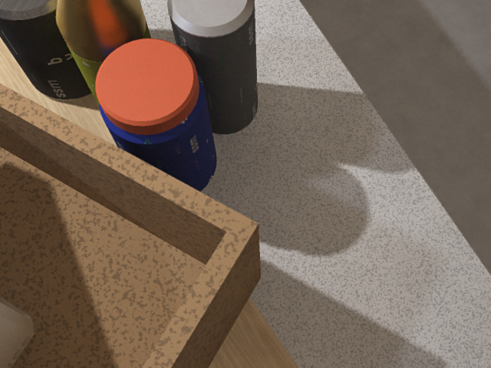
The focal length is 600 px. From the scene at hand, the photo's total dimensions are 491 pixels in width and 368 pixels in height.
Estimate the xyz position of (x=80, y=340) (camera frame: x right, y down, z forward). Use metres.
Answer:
(-0.113, 0.107, 0.412)

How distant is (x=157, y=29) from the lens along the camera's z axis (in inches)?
20.26

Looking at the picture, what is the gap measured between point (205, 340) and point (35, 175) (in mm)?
206

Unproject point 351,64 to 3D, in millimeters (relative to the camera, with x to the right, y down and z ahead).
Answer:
(226, -255, 1273)

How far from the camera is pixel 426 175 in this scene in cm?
116.9

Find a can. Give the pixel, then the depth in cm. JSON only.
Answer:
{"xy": [221, 56], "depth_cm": 37.2}

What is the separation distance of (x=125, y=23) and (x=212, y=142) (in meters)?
0.101

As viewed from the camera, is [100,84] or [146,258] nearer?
[100,84]

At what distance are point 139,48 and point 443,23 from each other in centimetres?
110.0

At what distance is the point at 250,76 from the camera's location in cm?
41.4

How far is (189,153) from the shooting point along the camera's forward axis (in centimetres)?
38.6

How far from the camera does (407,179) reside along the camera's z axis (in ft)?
1.488

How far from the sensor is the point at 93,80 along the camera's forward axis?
408 millimetres

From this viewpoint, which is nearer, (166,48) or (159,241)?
(166,48)

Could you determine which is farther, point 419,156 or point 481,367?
point 419,156

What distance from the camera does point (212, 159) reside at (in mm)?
436

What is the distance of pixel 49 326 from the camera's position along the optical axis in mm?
416

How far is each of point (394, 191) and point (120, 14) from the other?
234 millimetres
